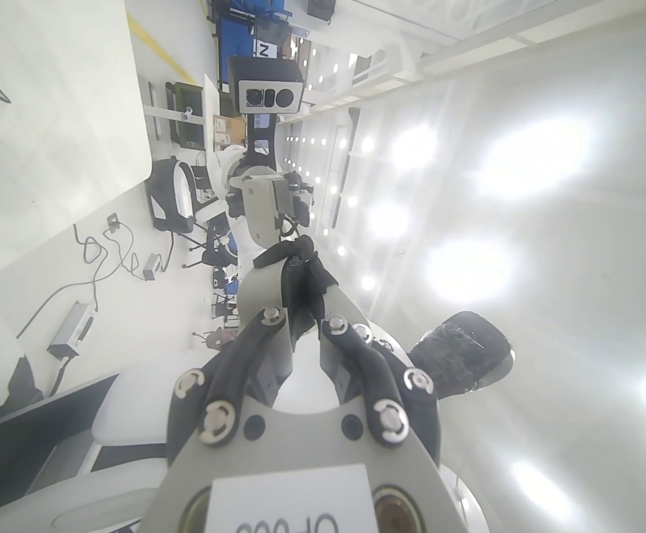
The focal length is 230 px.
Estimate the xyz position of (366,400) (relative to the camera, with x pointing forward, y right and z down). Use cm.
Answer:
(6.6, 1.2, 3.8)

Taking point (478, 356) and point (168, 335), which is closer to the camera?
point (478, 356)

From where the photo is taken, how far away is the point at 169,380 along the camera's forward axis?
41.2 cm

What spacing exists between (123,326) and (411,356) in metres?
2.050

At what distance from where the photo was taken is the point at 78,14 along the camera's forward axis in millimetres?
318

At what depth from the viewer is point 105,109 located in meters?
0.390

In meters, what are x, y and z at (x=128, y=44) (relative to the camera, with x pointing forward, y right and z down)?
(0.456, -0.418, -0.474)

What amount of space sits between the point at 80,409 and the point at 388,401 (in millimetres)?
797

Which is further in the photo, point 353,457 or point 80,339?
point 80,339

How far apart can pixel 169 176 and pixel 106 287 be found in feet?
3.555

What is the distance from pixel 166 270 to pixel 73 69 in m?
2.565

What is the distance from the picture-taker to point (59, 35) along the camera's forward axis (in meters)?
0.287

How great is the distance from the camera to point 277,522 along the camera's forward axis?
0.143ft

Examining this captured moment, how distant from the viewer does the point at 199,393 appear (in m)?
0.066

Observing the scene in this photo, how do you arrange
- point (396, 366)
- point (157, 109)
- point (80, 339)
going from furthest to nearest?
point (157, 109) > point (80, 339) > point (396, 366)

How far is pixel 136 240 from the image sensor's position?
1.812 metres

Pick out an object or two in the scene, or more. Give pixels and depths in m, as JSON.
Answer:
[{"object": "dark strip", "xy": [273, 255], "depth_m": 0.124}]

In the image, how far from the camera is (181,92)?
2.339m
